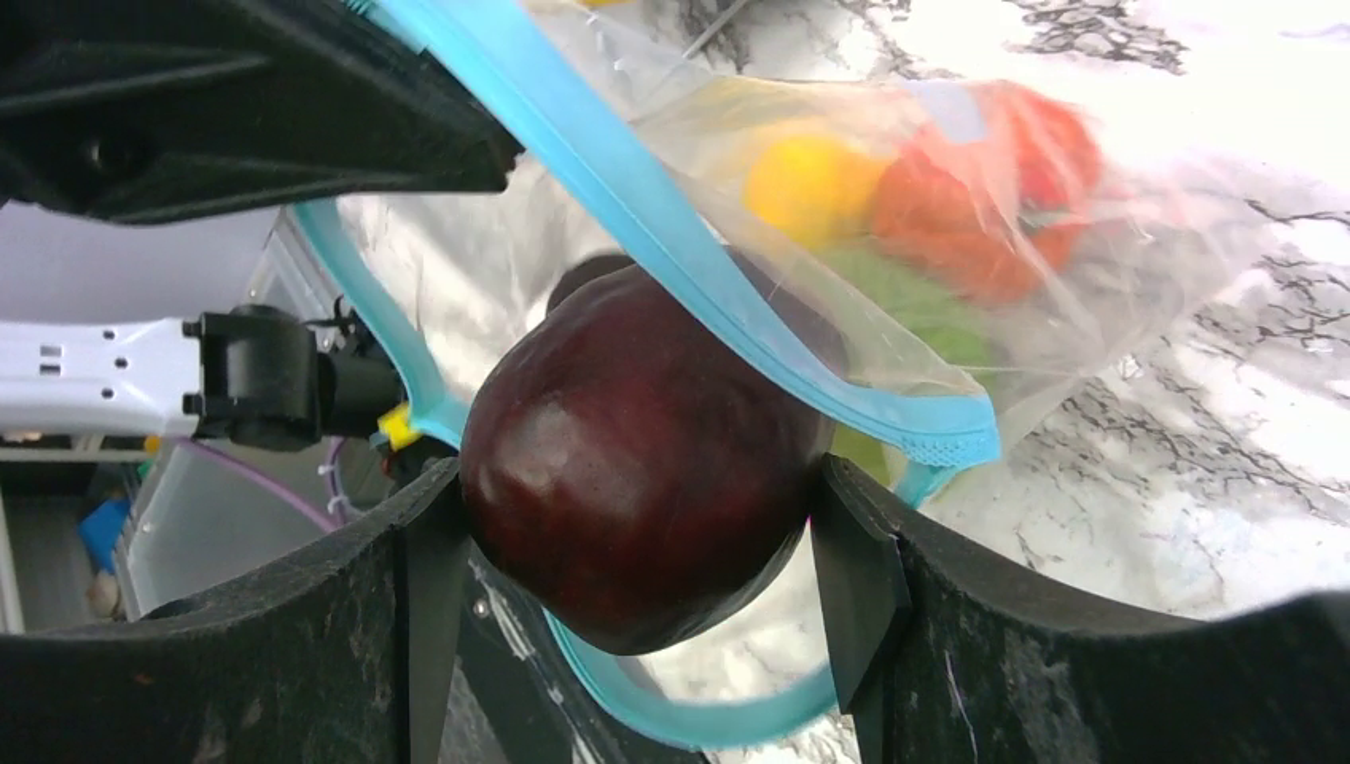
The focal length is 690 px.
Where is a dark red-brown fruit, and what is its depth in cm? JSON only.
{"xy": [639, 454], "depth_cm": 11.0}
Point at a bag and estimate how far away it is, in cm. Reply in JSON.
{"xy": [1053, 226], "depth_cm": 26.0}
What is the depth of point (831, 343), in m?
0.133
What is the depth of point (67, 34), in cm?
10.2
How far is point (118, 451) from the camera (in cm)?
217.0
